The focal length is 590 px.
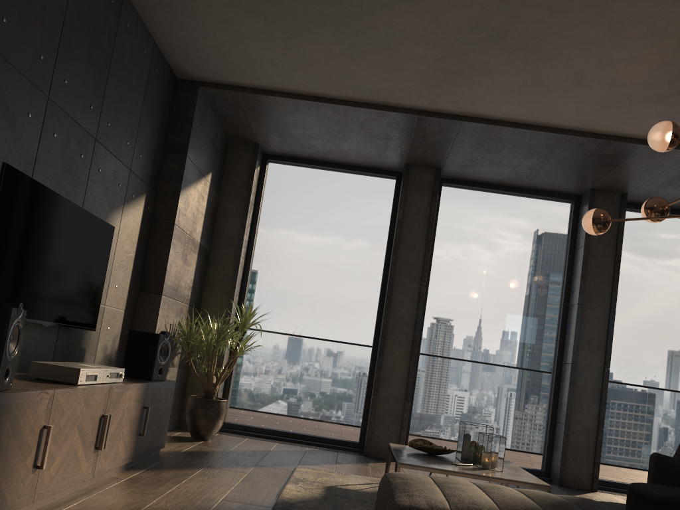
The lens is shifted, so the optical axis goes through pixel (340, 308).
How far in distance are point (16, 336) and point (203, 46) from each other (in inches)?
115

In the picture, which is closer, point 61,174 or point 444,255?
point 61,174

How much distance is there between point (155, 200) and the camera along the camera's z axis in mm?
4893

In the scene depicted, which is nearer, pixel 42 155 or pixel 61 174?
pixel 42 155

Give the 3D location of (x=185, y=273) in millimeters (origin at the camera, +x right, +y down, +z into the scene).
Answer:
(-1409, -318, 5352)

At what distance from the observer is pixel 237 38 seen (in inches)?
166

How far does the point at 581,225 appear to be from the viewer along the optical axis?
611 cm

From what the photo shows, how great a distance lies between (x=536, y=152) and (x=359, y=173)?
1901mm

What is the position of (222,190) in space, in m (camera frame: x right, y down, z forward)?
(-1.23, -1.24, 6.12)

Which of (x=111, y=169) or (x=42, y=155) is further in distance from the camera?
(x=111, y=169)

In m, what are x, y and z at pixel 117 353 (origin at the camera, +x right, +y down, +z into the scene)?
(-1.73, 0.35, 4.56)

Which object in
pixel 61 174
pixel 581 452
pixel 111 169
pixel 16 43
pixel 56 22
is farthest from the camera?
pixel 581 452

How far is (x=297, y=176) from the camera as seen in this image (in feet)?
21.0

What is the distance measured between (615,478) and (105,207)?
5.42 metres

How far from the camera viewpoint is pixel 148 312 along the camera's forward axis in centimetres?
480

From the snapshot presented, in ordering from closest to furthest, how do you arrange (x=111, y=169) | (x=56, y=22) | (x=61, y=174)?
(x=56, y=22) → (x=61, y=174) → (x=111, y=169)

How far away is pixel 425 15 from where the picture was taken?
3.63 meters

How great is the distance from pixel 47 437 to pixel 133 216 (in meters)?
2.33

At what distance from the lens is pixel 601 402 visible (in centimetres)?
578

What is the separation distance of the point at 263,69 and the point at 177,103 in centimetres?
86

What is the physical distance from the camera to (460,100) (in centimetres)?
465

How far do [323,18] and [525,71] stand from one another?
1446 mm

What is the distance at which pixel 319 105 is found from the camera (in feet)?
16.5
